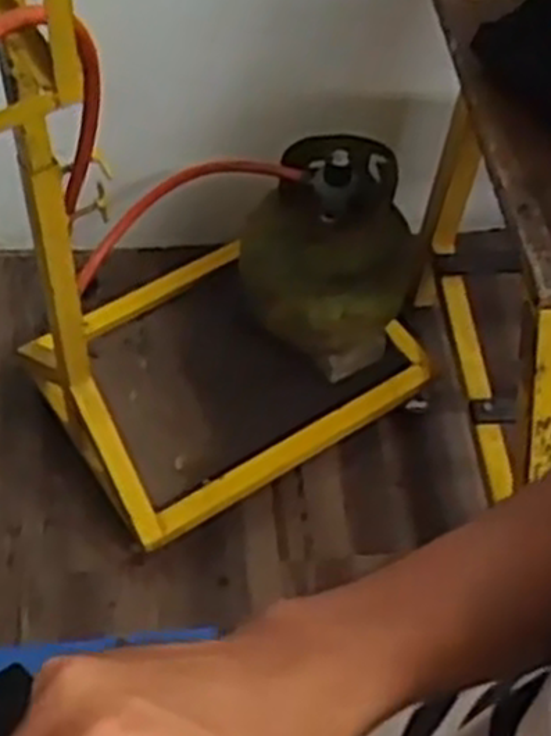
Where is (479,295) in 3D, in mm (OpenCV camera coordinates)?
(326, -118, 1729)

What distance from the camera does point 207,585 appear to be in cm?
162.5

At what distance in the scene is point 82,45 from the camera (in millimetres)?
862

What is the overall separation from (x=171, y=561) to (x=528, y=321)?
25.53 inches

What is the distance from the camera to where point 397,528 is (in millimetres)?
1685

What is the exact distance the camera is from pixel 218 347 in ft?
5.66

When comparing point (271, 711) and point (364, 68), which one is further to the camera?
point (364, 68)

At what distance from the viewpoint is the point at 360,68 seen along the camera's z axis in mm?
1684

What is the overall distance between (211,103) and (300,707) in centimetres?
150.1

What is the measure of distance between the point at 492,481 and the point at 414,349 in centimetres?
23.5

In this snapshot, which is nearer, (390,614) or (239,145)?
(390,614)

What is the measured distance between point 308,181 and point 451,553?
1.14 metres

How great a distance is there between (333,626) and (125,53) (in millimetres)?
1357

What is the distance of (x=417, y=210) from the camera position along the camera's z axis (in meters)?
1.99

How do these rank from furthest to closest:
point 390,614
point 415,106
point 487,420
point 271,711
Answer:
point 415,106, point 487,420, point 390,614, point 271,711

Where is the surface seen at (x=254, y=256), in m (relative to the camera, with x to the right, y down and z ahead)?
(-0.029, -0.154, 1.453)

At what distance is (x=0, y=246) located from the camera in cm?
187.9

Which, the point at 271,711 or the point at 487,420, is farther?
the point at 487,420

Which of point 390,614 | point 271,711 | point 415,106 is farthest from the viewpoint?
point 415,106

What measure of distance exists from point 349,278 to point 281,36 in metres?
0.41

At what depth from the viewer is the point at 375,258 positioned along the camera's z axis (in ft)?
5.01

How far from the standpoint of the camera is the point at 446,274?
1707mm

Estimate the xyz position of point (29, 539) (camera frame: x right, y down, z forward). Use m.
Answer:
(-0.376, 0.261, 1.605)
